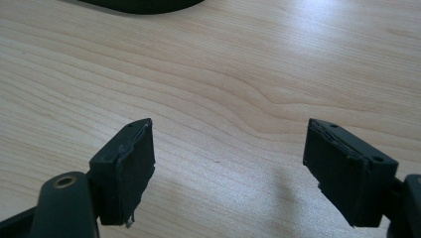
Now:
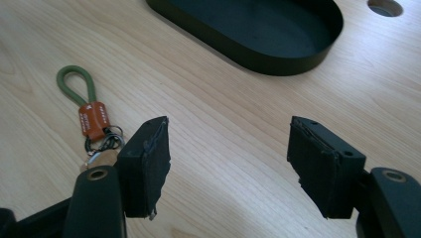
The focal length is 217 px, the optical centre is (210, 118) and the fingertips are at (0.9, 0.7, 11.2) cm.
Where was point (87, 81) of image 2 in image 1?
out of view
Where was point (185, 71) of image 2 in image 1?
[56, 34]
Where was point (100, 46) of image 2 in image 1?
out of view
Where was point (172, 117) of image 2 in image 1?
[36, 84]
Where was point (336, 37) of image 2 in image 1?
out of view
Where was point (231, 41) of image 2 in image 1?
out of view
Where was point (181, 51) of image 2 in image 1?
[51, 15]
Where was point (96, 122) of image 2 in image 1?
out of view
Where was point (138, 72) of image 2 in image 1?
out of view
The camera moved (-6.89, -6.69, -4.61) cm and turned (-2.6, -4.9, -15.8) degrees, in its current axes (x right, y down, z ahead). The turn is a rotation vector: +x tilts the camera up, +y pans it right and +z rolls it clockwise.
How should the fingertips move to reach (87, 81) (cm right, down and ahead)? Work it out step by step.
In image 1: out of view, so can't triangulate
Estimated depth: about 23.5 cm
Right of the camera = (x - centre x) * depth / focal length = (87 - 210) * 23.5 / 217 = -13.3 cm
Down from the camera = (y - centre y) * depth / focal length = (81 - 118) * 23.5 / 217 = -4.0 cm
Offset = (right, down, depth) - fingertips = (-13.3, -4.0, 23.5) - (0.9, 0.7, 11.2) = (-14.2, -4.7, 12.3) cm
Between the fingers? no
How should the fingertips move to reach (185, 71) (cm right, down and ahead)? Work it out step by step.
In image 1: (56, 34)
Lens distortion: small
Corrected for the turn = (56, 34) rotated by (2.6, 4.9, 15.8) degrees = (108, -8)
Parallax in y = -8 - 71 = -79 px
Pixels from centre = -8 - 118 = -126 px
Depth = (focal length * move down - pixels from centre * move ahead) / parallax = (217 * (-6.69) - (-126) * (-4.61)) / (-79) = (-1451.73 - 580.86) / (-79) = -2032.59 / (-79) = 25.7 cm
Right of the camera = (x - centre x) * depth / focal length = (185 - 210) * 25.7 / 217 = -3.0 cm
Down from the camera = (y - centre y) * depth / focal length = (71 - 118) * 25.7 / 217 = -5.6 cm
Offset = (right, down, depth) - fingertips = (-3.0, -5.6, 25.7) - (0.9, 0.7, 11.2) = (-3.9, -6.3, 14.5) cm
Between the fingers? no
